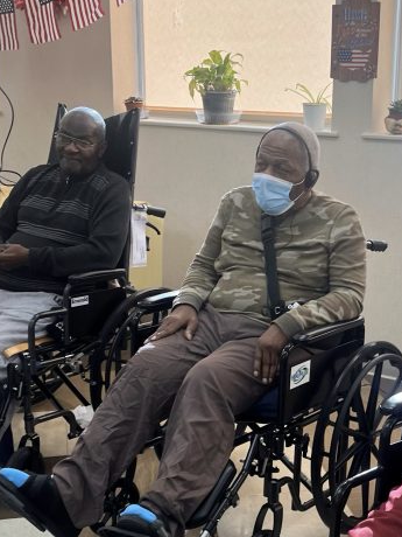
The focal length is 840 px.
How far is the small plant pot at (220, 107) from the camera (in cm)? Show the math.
Endpoints: (197, 113), (237, 113)
True size ≈ 20.1 cm
Apparent size = 237 − 197 = 40 px
Depth = focal length × true size ÷ apparent size = 840 × 20.1 ÷ 40 = 422.1 cm
